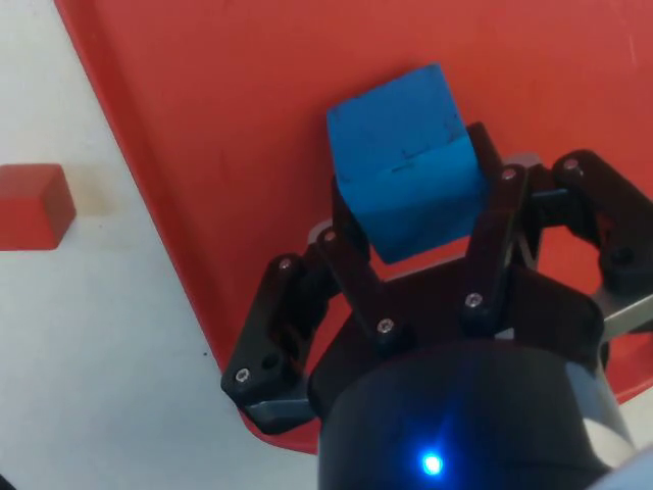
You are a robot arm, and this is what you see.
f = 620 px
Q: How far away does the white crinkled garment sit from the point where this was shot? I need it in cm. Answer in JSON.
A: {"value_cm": null}
Q: Locate a red tray and estimate the distance from the camera (cm). Answer in JSON.
A: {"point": [204, 123], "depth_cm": 28.1}
